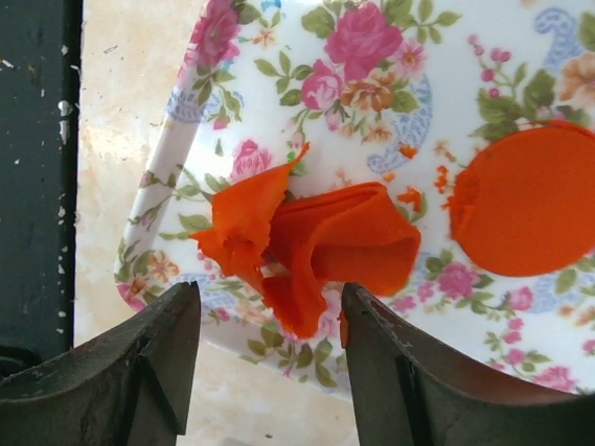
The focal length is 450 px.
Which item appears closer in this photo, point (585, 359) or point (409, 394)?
point (409, 394)

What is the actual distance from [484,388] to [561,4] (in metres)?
0.15

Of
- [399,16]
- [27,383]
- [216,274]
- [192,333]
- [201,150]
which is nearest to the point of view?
[27,383]

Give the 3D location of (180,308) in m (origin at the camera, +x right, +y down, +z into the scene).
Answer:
(-0.032, 0.023, 0.122)

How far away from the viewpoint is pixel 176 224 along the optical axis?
0.639ft

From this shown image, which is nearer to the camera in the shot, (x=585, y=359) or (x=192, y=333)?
(x=192, y=333)

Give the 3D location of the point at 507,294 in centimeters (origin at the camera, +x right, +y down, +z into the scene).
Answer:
(9.2, 3.1, 20.1)

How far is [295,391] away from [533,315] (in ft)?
0.39

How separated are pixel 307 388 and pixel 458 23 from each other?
177 mm

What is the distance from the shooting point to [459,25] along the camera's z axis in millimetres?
162

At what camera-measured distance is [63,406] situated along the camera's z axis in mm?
56

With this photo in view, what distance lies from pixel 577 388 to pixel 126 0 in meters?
0.26

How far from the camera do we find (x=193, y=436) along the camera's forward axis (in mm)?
246

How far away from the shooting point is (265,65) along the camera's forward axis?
0.17 m

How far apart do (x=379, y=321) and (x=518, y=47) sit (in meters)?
0.12

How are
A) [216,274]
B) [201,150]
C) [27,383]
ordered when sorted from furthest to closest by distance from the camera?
[216,274], [201,150], [27,383]

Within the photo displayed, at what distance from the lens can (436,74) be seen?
0.17m

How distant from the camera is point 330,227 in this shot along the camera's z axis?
0.17 metres

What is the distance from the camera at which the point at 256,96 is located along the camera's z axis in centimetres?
17.3

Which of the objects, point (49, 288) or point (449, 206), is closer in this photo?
point (449, 206)

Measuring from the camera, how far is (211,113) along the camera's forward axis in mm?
176

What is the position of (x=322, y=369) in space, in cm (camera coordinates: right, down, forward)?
(1.2, 7.0, 21.4)

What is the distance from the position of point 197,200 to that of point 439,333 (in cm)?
12.6
